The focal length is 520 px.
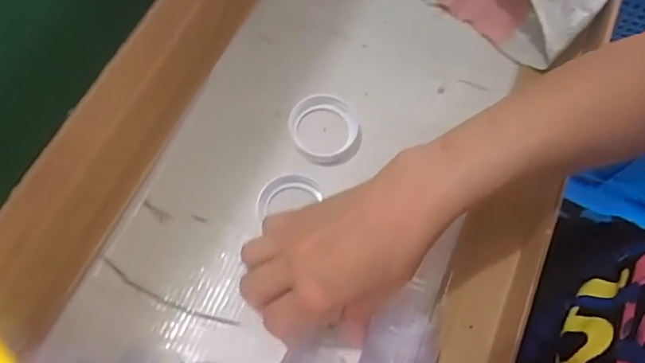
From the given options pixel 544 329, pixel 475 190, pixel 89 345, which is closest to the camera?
pixel 475 190

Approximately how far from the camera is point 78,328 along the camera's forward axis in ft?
1.115

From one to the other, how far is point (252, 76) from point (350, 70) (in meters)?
0.084

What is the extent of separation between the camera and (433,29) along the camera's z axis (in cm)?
45.7

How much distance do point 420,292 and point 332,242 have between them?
109 mm

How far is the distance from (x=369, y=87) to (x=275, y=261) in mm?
183

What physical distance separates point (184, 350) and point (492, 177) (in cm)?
22.9

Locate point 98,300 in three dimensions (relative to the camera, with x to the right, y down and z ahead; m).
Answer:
(-0.153, 0.081, 0.354)

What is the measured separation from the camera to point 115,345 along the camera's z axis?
342 millimetres

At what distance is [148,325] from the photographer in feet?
1.159

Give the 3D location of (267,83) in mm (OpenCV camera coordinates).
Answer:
(-43, -78, 414)

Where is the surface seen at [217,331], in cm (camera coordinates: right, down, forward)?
(-7.2, 10.3, 35.7)

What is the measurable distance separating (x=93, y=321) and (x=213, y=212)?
109 mm

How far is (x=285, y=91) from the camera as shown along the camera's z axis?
0.418 metres

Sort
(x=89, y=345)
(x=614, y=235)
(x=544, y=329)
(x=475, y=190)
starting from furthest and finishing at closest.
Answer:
(x=614, y=235), (x=544, y=329), (x=89, y=345), (x=475, y=190)

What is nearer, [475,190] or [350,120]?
[475,190]

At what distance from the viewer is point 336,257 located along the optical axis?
287 mm

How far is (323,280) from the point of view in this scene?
11.33 inches

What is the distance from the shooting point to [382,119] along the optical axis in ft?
1.386

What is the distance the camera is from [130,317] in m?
0.353

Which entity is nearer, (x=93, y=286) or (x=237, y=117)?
(x=93, y=286)

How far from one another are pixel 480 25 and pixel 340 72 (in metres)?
0.136

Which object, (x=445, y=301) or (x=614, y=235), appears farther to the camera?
(x=614, y=235)
